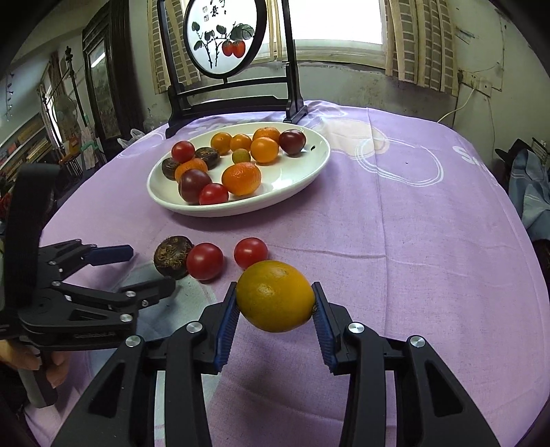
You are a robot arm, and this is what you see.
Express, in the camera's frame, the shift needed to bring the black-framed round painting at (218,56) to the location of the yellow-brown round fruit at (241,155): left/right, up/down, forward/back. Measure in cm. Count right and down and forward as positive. (+8.9, +31.5, -8.4)
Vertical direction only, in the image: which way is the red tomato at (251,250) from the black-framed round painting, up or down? down
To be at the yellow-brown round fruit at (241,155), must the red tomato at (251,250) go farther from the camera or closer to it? farther
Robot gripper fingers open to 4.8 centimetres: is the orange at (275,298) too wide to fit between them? no
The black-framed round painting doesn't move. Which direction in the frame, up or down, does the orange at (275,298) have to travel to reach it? up
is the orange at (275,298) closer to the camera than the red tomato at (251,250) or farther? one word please closer
